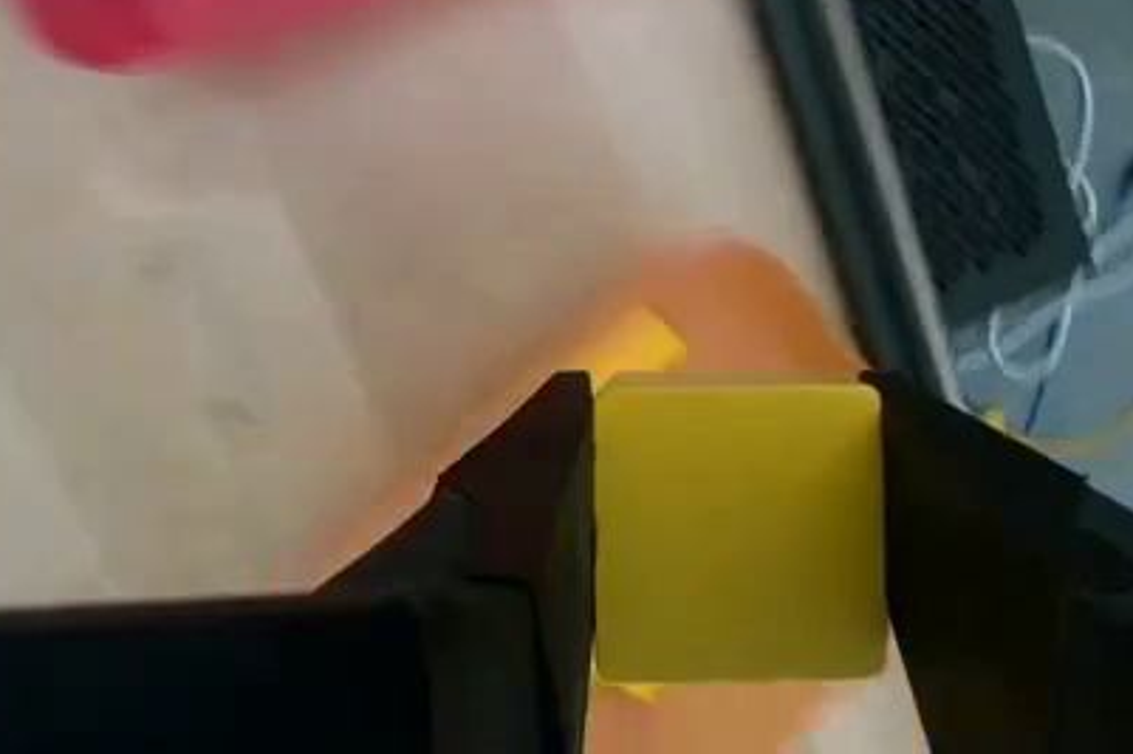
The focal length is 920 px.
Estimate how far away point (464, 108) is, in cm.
28.3
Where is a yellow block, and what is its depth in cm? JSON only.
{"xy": [738, 461], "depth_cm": 9.0}
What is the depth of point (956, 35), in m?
0.597
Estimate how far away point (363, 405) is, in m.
0.291
